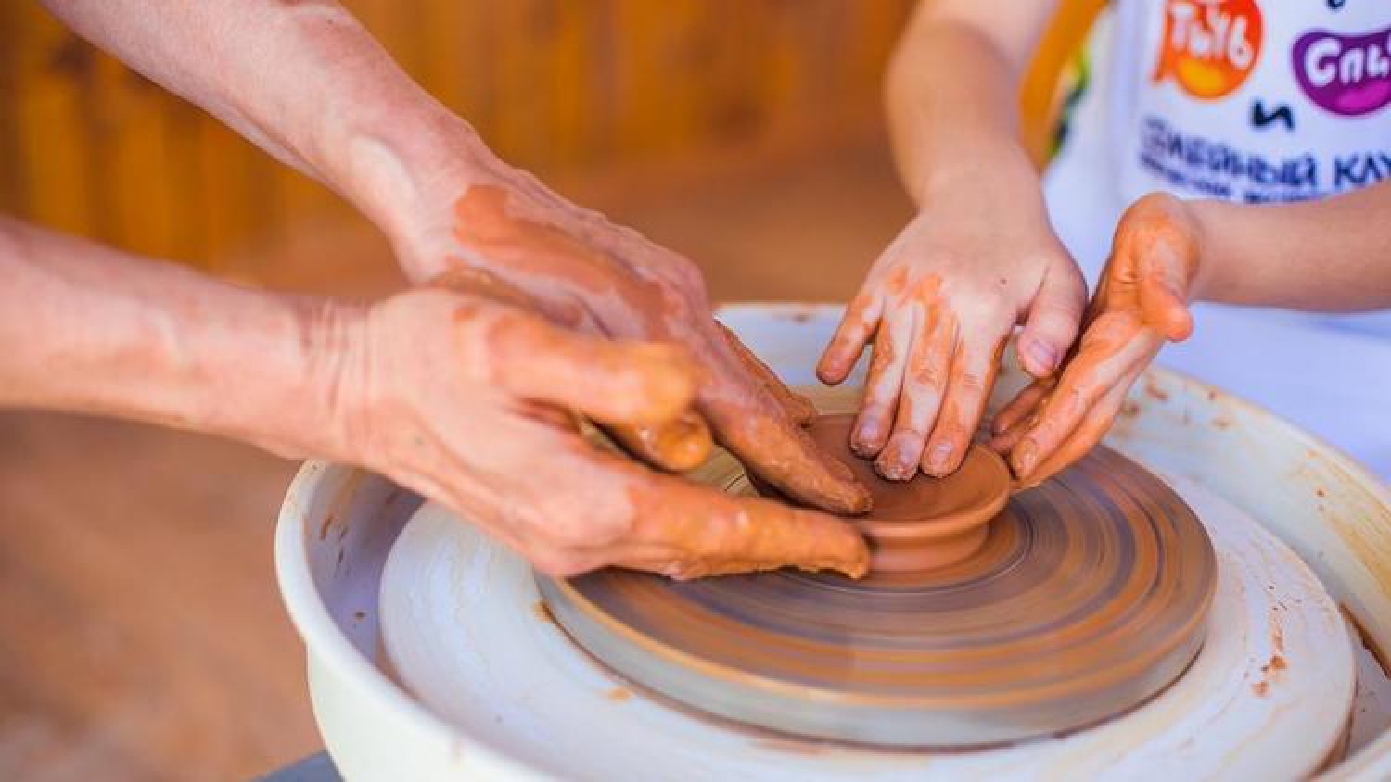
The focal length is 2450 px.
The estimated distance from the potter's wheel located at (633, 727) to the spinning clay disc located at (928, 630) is 10.3 centimeters.
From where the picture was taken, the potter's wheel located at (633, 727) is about 79.3 centimeters away.
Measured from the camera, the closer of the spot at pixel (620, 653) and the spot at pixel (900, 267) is the spot at pixel (620, 653).
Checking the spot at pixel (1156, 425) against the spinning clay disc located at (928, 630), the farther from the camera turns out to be the spot at pixel (1156, 425).
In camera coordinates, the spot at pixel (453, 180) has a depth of 83.2 centimeters.
